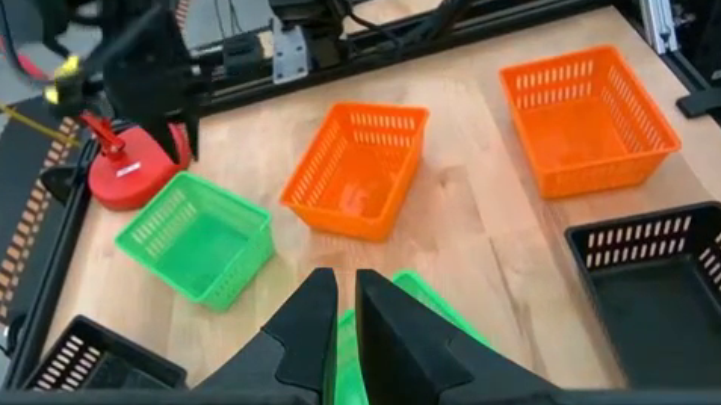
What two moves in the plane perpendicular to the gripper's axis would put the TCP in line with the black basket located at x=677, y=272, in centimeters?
Go 29.0 centimeters right and 12.2 centimeters down.
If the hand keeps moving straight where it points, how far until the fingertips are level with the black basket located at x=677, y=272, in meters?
0.251 meters ahead.
